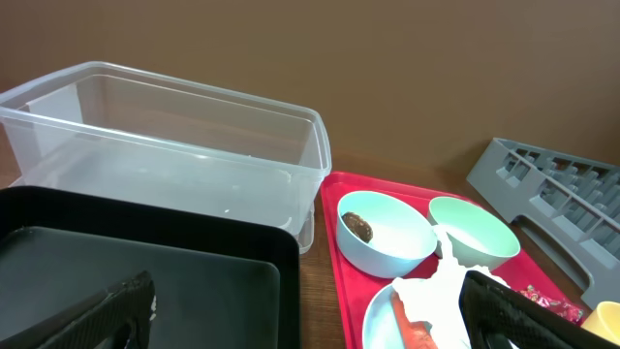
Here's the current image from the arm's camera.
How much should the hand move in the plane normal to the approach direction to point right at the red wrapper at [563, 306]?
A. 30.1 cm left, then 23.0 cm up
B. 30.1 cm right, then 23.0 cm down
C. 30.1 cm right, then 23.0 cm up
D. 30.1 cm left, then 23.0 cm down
B.
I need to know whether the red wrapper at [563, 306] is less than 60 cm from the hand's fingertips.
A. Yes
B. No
A.
